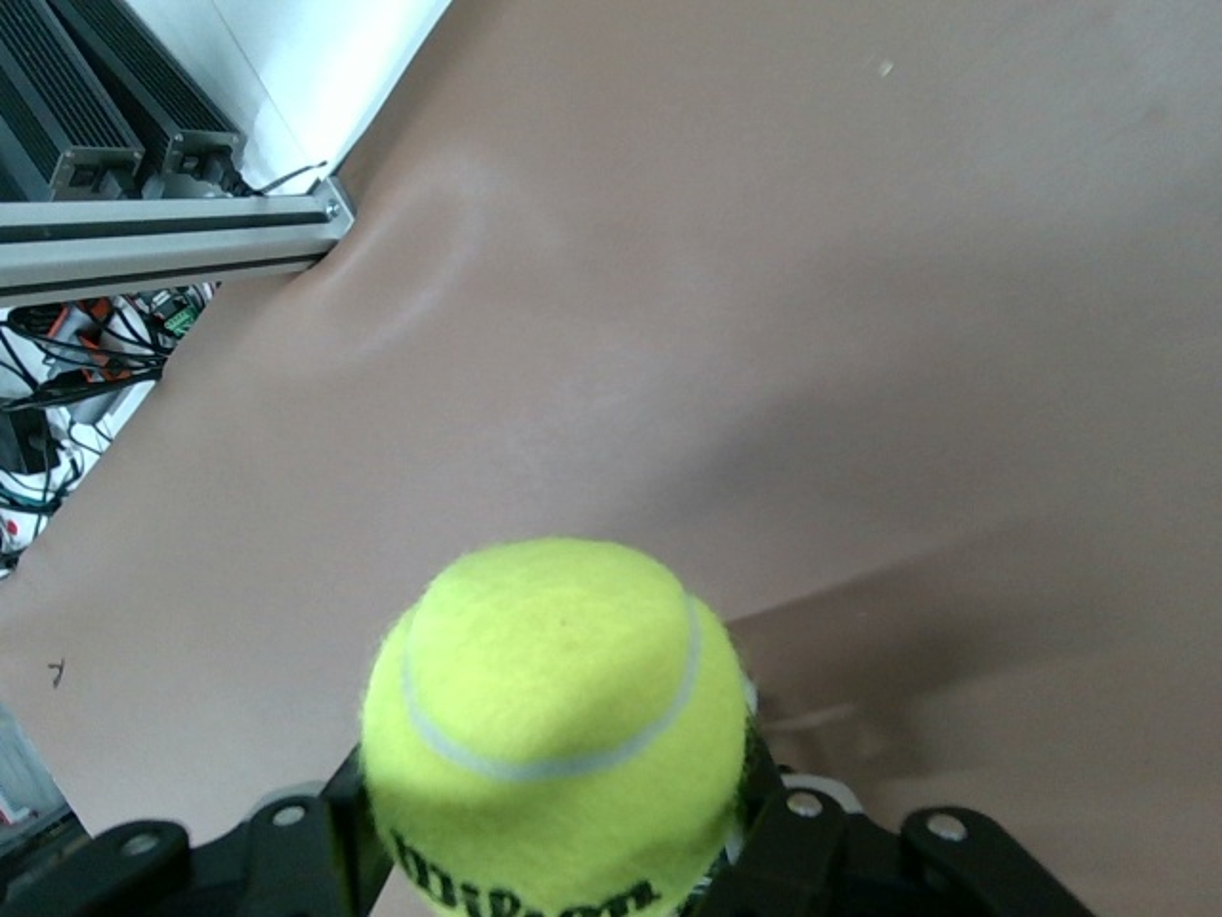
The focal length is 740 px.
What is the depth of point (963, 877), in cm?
9.4
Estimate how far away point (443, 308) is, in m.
0.519
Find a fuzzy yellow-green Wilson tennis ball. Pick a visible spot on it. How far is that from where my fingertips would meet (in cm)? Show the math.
Where the fingertips would meet: pixel (566, 730), depth ≈ 16.4 cm
Fuzzy yellow-green Wilson tennis ball: pixel (554, 717), depth ≈ 11.1 cm
Forward = object depth - fingertip depth = 11.1 - 16.4 = -5.3 cm
Right of the fingertips ≈ 0.2 cm
Down from the fingertips ≈ -2.1 cm
Straight-line distance = sqrt(forward^2 + right^2 + down^2) = sqrt((-5.3)^2 + 0.2^2 + (-2.1)^2) = 5.7 cm
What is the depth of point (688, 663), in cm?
12.3
